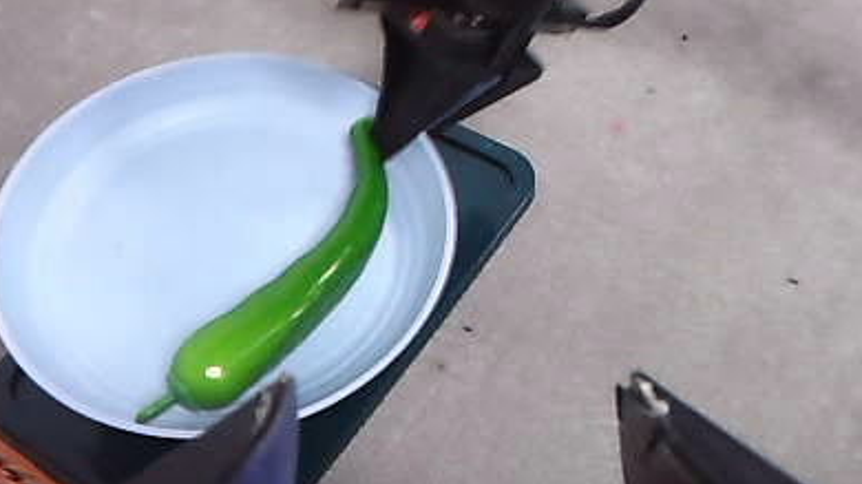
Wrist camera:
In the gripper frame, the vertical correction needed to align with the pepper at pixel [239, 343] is 14 cm down.
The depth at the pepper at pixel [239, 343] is 44 cm.
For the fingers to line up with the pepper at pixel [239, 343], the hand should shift 10 cm left.
